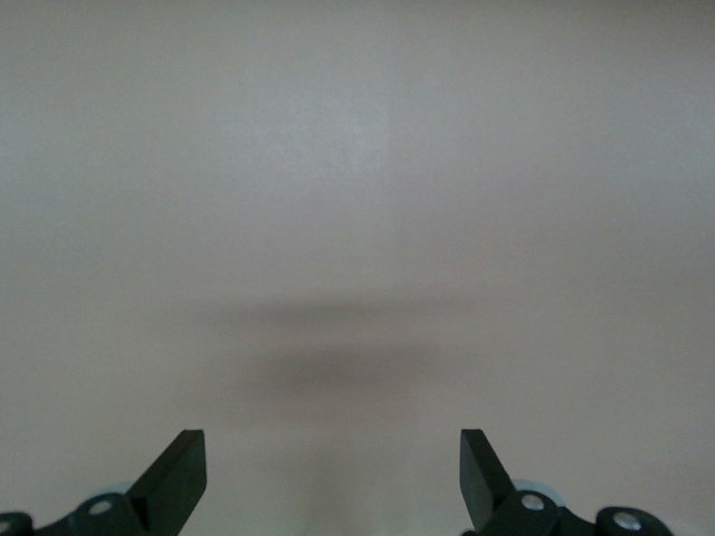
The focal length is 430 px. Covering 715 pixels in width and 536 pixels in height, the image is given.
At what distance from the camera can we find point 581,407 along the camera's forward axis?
2.105ft

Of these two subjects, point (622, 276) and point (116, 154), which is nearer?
point (116, 154)

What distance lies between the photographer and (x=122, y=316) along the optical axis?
1.964ft

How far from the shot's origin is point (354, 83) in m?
0.56

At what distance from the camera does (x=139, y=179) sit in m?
0.57

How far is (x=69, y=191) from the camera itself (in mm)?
571

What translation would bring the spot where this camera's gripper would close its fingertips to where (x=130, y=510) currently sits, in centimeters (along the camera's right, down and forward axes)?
(-4.6, -0.4, -6.0)

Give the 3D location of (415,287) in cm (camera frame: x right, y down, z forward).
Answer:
(7.5, 2.0, 60.6)

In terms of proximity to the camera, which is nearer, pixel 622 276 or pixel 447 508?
pixel 622 276

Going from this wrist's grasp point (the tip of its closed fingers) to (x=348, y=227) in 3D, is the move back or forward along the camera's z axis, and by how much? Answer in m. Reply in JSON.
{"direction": "forward", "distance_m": 0.426}

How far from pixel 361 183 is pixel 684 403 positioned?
585 millimetres

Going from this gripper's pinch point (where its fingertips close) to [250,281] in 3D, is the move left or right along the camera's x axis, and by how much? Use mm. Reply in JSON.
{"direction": "left", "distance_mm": 142}

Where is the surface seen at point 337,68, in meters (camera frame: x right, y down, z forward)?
(-0.030, -0.265, 0.558)

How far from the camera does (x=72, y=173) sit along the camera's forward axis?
567 millimetres

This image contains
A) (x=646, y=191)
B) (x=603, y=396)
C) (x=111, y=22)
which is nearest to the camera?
(x=111, y=22)

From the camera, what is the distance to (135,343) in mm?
605

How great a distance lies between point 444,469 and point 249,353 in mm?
338

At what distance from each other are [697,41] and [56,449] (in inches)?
41.40

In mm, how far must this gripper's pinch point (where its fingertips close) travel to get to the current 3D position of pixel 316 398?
480

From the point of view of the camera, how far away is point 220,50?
1.805 ft

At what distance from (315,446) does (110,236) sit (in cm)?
41.3

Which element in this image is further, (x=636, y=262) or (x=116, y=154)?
(x=636, y=262)

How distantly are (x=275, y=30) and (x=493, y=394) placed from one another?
1.906 ft

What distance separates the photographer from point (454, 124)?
0.57 meters

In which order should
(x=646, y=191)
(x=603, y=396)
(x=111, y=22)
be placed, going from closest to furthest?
(x=111, y=22) < (x=646, y=191) < (x=603, y=396)

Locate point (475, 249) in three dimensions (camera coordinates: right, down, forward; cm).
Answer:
(15.9, -3.2, 60.1)

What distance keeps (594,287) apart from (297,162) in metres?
0.45
